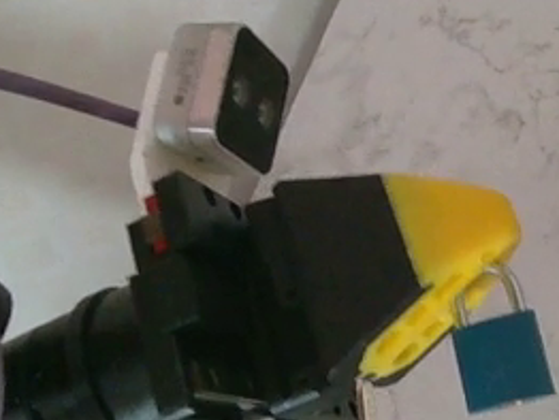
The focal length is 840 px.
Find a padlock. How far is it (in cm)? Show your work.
Pixel: (500, 352)
Edges: (455, 346), (538, 327)
Span in pixels = √((538 - 455)² + (346 - 327)²) = 85 px
True span ≈ 2.4 cm
Distance = focal length × true span / span in pixels = 840 × 2.4 / 85 = 23.7 cm
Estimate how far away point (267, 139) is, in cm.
29.1
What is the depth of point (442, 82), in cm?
48.6
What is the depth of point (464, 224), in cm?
23.6
